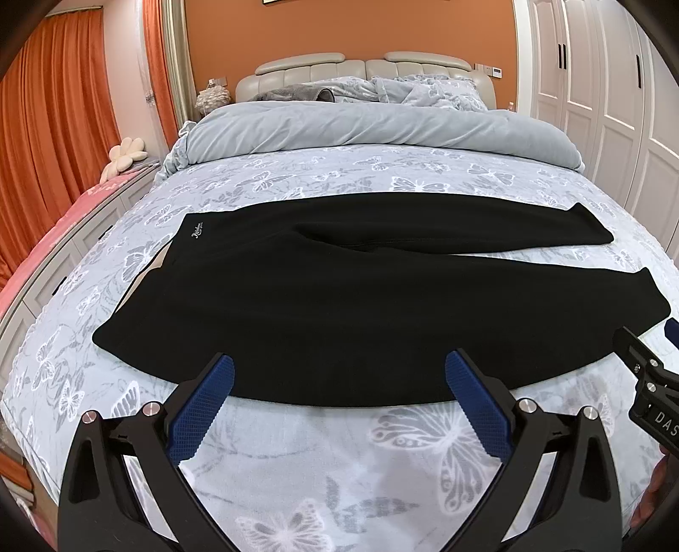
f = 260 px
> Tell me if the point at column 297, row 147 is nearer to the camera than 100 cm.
yes
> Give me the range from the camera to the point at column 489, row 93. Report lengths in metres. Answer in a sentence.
From the viewpoint of this photo, the point at column 489, row 93 is 1.267 m away.
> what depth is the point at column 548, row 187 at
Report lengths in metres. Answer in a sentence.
The point at column 548, row 187 sits 0.526 m from the camera.
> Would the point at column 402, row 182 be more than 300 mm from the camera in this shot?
yes
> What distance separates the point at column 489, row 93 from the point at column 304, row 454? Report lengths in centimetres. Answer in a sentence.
The point at column 489, row 93 and the point at column 304, row 454 sit about 208.9 cm from each other.
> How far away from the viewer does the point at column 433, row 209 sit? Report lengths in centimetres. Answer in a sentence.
The point at column 433, row 209 is at a depth of 38.8 cm.
